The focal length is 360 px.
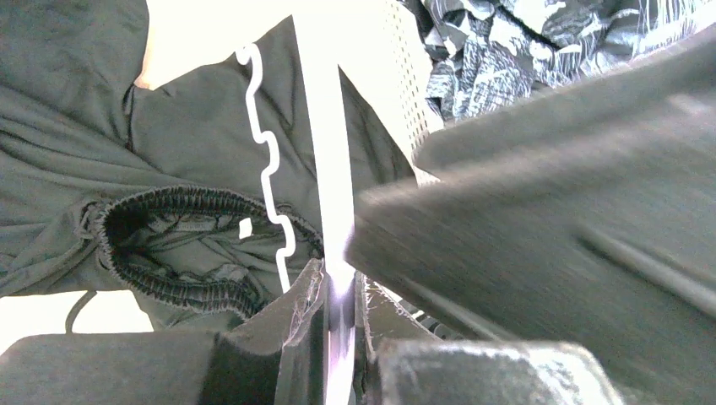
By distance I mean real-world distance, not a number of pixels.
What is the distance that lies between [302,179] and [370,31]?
18.0 centimetres

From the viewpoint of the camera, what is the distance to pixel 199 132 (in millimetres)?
307

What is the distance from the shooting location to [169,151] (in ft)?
0.983

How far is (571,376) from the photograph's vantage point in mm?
32

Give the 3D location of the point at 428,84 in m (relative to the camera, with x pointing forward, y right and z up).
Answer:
(0.276, 0.050, 0.093)

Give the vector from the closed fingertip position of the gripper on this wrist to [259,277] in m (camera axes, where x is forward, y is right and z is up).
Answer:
(0.164, -0.082, -0.036)

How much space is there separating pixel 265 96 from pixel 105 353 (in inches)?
12.80

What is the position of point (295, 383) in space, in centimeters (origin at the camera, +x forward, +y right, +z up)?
(4.8, -0.9, -2.4)

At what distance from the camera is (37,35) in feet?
0.885

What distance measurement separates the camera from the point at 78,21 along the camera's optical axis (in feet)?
0.881

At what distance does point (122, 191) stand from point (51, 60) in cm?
12.0

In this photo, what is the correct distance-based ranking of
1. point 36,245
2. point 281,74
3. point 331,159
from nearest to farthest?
point 331,159, point 36,245, point 281,74

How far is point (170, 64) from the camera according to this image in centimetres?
30.9

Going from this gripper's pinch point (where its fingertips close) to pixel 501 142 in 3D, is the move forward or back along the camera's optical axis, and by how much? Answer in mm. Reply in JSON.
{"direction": "back", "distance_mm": 43}

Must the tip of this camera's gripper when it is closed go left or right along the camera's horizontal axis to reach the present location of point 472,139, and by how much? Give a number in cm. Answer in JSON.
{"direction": "right", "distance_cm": 4.0}

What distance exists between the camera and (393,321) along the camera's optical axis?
0.269ft

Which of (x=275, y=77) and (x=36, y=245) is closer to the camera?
(x=36, y=245)

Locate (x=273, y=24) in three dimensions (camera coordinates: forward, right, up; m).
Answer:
(0.348, -0.086, 0.175)

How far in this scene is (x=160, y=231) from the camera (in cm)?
26.7

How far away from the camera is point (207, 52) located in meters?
0.322

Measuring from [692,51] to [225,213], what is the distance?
0.931 feet

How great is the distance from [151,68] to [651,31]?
37.5cm

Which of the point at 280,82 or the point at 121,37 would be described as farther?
the point at 280,82

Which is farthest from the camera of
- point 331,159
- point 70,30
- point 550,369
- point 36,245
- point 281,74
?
point 281,74

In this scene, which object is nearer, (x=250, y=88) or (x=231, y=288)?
(x=231, y=288)

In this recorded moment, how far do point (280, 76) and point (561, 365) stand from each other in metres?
0.355

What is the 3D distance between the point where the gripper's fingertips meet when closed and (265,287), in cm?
19.1
